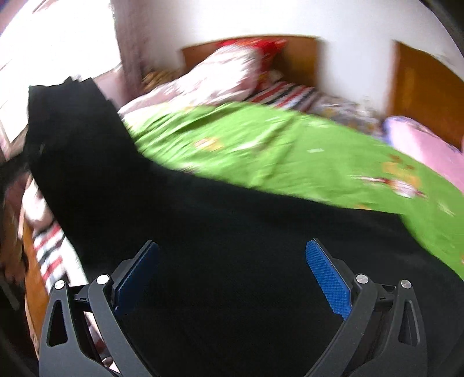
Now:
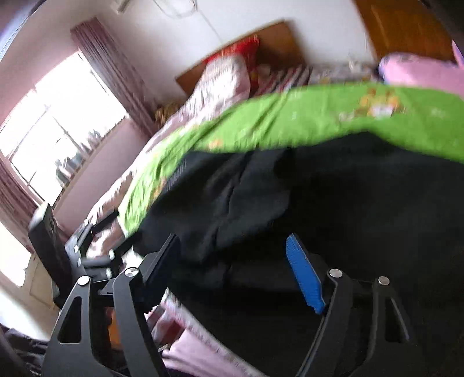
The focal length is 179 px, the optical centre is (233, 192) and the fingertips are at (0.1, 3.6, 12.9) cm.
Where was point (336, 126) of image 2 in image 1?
[361, 189]
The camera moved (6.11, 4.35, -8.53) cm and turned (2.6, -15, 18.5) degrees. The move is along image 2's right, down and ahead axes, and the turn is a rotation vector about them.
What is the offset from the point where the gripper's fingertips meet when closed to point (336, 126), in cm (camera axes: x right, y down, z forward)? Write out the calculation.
Same point in image 1: (361, 189)
Lens distortion: too large to triangulate
Depth by eye ≈ 25.3 cm
Right of the camera ≈ 17.4 cm
Down from the camera ≈ -11.1 cm
Offset = (right, down, depth) - fingertips = (17.4, -11.1, 25.3) - (0.1, 3.6, 12.9) = (17.3, -14.7, 12.4) cm
Would the fingertips close on that exact spot? no
